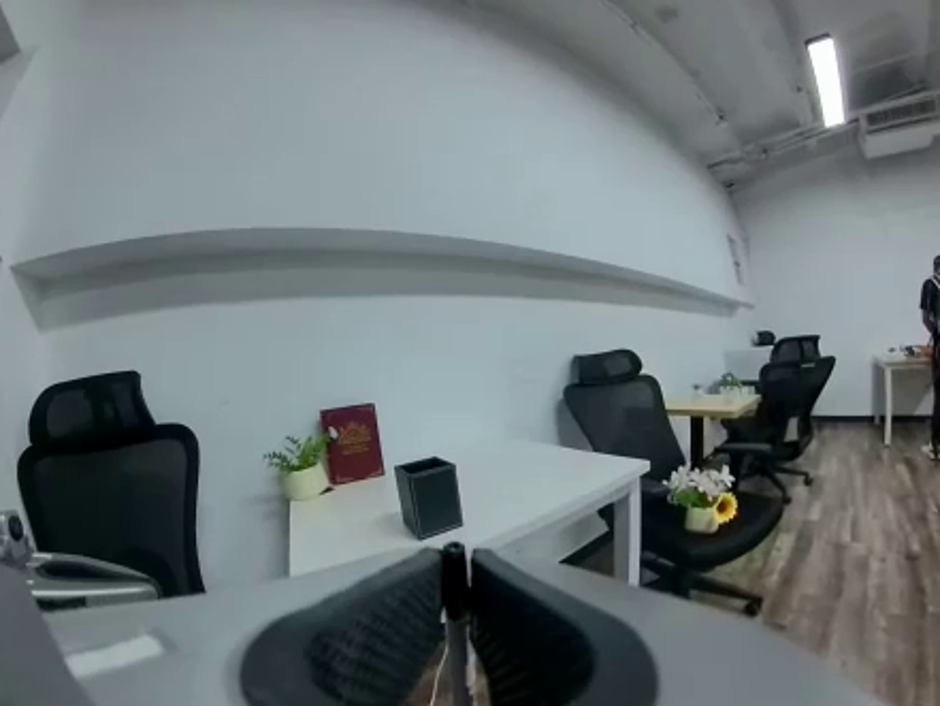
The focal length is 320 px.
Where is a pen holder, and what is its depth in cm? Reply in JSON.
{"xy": [429, 498], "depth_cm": 52.4}
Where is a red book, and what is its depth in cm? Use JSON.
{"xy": [352, 442], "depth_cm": 91.2}
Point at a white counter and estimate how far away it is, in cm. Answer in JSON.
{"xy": [531, 472], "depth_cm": 80.8}
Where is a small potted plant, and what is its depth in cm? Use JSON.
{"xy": [301, 468], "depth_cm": 81.2}
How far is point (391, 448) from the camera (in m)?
1.04
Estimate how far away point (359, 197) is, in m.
0.85
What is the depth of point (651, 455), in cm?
127.1
